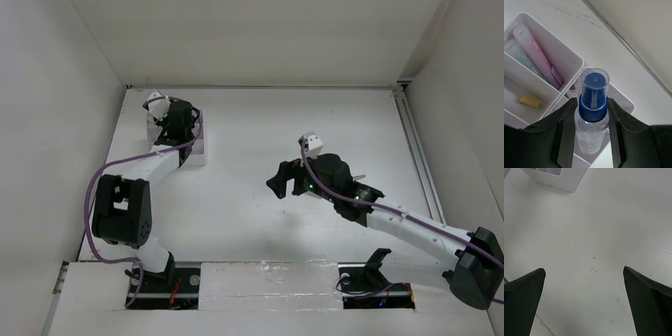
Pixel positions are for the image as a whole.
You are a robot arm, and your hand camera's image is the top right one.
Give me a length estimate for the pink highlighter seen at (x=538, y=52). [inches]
4.4 inches

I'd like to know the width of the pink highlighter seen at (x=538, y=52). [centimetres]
1.8 centimetres

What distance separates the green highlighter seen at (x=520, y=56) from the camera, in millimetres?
176 millimetres

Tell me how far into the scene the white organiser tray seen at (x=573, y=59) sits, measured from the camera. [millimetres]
184 millimetres

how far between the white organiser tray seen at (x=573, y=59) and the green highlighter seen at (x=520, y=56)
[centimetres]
6.8 centimetres

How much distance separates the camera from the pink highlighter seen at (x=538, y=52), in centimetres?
18.8 centimetres

